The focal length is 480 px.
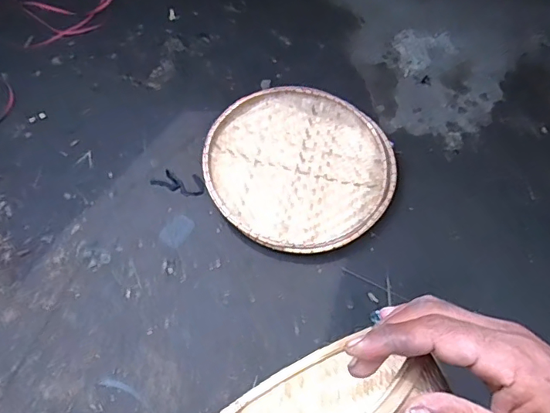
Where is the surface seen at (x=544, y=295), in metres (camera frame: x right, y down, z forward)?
(0.765, 0.249, 1.342)

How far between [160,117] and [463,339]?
4.942 ft

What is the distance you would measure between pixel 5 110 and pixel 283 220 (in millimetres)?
1045

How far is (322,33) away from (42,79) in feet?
3.296

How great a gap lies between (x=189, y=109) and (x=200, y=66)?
0.187 metres

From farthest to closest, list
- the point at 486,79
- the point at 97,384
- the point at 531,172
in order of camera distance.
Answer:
the point at 486,79, the point at 531,172, the point at 97,384

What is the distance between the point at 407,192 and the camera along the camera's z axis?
1.466m

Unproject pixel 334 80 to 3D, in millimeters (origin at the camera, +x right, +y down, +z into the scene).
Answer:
(206, -433, 1638)

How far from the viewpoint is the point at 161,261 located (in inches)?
56.07

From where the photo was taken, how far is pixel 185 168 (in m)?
1.539

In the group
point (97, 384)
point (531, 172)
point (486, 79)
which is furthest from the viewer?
point (486, 79)

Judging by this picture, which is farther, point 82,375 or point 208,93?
point 208,93

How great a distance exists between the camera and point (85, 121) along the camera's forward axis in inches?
64.64

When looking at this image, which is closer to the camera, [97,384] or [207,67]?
[97,384]

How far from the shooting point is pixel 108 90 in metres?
1.687

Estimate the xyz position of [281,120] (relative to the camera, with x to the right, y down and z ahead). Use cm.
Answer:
(2.3, -28.2, 156.5)

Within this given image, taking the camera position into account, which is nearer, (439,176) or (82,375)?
(82,375)

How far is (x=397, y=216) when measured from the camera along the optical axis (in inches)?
56.69

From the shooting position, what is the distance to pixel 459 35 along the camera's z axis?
1682 millimetres

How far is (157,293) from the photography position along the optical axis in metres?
1.386

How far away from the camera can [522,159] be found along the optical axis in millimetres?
1502

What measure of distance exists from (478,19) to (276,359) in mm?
1346

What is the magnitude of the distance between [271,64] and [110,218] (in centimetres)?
74.9
